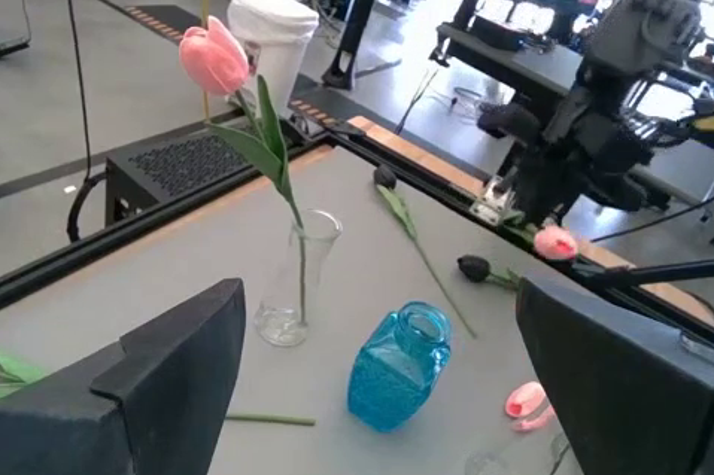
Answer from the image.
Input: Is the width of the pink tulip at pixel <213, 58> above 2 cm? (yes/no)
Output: Yes
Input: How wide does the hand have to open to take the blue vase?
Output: Approx. 6.6 cm
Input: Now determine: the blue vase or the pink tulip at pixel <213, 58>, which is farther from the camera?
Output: The blue vase
